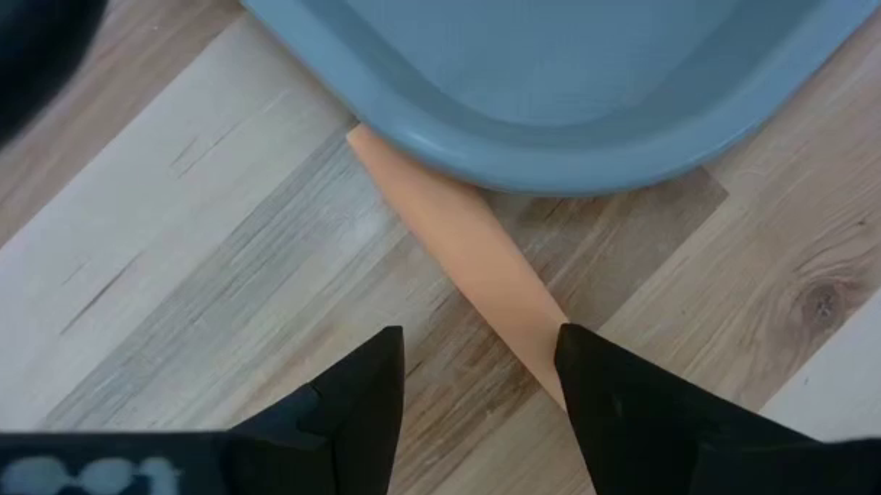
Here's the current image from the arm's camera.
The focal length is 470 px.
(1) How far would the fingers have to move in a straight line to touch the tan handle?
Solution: about 1.0 inches
